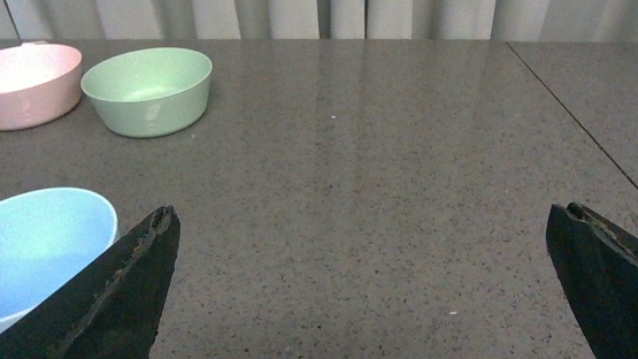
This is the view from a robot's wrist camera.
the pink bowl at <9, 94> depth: 16 in
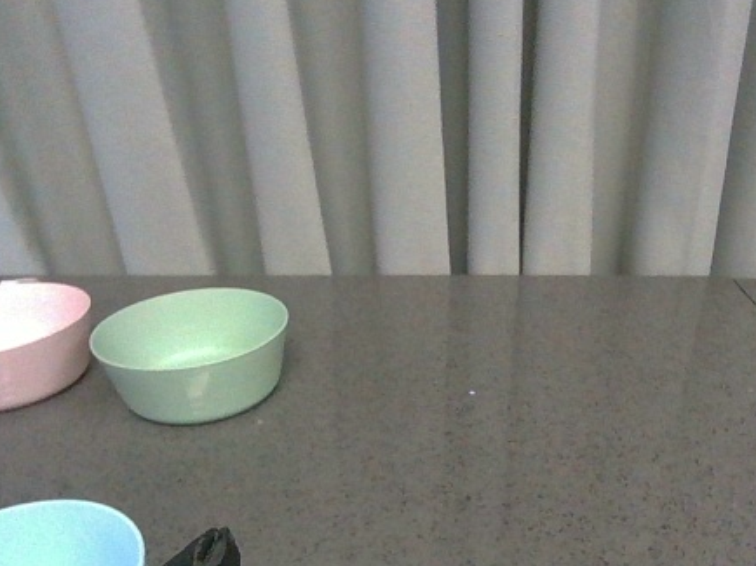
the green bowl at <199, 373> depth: 15 in
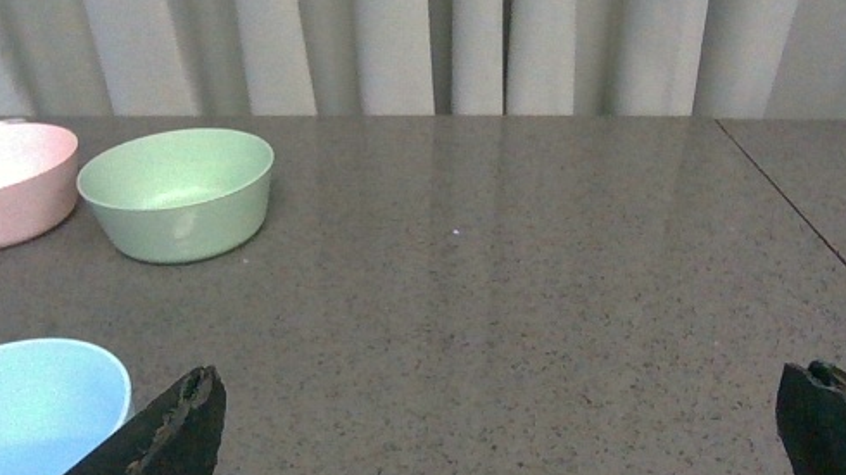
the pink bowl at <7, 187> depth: 16 in
